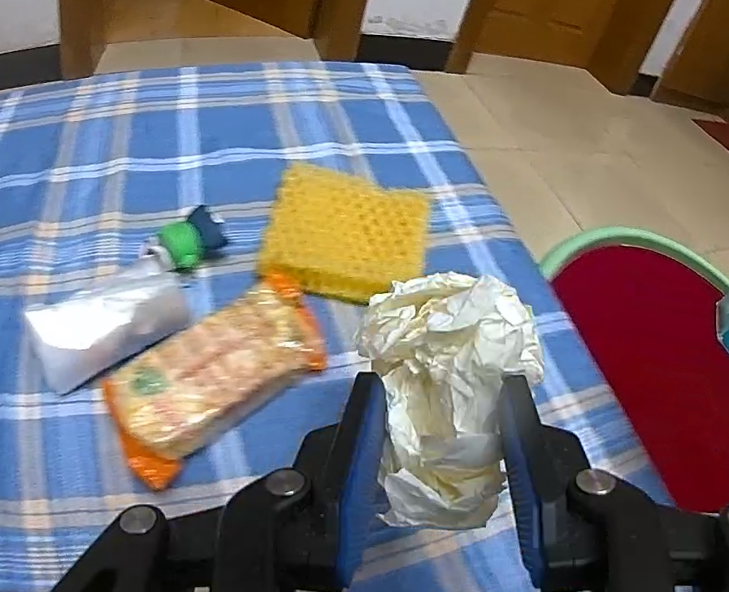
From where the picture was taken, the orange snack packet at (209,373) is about 18 centimetres away.
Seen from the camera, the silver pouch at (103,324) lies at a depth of 18 centimetres.
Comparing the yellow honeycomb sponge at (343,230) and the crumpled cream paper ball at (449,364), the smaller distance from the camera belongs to the crumpled cream paper ball.
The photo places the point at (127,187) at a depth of 26 centimetres.
